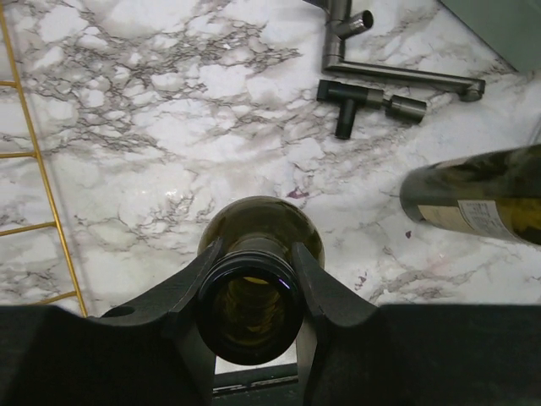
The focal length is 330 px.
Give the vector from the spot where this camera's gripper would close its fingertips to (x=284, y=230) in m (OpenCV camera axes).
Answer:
(0.012, -0.007, 0.021)

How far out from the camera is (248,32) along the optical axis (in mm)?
401

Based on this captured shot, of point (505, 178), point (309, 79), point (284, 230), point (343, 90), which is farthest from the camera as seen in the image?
point (309, 79)

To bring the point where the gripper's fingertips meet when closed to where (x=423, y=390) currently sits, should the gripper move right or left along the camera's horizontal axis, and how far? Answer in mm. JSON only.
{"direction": "right", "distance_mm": 20}

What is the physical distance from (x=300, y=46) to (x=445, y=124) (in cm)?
20.2

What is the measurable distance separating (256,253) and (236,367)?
38 millimetres

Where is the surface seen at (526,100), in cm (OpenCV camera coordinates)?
(31.4, -13.3, 40.7)

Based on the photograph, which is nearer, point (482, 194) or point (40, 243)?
point (482, 194)

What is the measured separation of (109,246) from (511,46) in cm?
53.2

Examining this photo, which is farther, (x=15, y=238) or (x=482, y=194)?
(x=15, y=238)

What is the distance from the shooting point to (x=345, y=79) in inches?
15.73

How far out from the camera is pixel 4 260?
405 mm

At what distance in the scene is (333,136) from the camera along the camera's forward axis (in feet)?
1.330

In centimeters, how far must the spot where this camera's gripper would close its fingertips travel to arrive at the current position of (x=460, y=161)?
24.1

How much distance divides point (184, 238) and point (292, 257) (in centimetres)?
29.4

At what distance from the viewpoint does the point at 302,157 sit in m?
0.406

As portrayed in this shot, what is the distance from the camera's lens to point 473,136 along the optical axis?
0.408m

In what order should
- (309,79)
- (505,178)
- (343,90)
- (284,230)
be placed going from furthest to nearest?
(309,79), (343,90), (505,178), (284,230)

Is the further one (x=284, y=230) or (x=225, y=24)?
(x=225, y=24)

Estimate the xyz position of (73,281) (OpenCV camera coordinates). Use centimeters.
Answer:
(-23.7, 8.7, 38.8)

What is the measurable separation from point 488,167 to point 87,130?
0.424 metres

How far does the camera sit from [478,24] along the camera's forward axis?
38.5cm

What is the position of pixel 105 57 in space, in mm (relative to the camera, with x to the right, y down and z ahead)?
(-205, -182, 399)

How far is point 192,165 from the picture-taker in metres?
0.404

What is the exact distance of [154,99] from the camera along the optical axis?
40.1 cm

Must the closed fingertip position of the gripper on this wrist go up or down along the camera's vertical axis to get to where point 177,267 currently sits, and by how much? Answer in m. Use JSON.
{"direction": "down", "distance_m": 0.056}

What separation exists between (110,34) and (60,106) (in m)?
0.107
